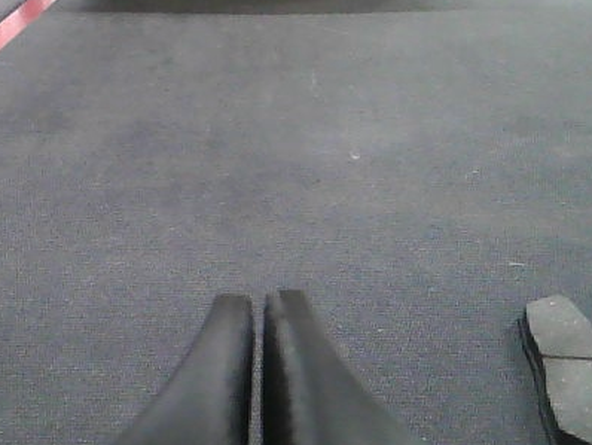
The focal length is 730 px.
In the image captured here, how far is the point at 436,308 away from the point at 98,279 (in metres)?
0.190

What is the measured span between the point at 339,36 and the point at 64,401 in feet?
1.981

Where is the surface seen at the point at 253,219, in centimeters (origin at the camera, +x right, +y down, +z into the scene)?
(-2.8, -0.2, 48.2)

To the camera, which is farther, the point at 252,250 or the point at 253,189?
the point at 253,189

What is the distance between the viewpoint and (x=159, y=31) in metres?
0.863

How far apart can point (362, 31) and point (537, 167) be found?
1.223 feet

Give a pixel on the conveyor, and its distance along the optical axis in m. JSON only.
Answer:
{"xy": [249, 131], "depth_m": 0.604}

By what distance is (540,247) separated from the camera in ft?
1.491

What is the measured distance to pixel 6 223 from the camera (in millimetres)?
477

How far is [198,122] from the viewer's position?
0.620 metres

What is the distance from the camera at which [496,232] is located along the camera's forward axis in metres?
0.470

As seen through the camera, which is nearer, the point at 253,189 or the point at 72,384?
the point at 72,384

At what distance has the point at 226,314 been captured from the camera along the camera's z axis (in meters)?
0.116

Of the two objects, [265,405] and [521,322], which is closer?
[265,405]

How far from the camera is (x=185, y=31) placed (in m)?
0.862

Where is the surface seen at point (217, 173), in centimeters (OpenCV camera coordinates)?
(-5.7, -3.6, 53.8)

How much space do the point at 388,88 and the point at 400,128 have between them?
9.6 cm

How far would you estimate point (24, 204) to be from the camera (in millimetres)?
499
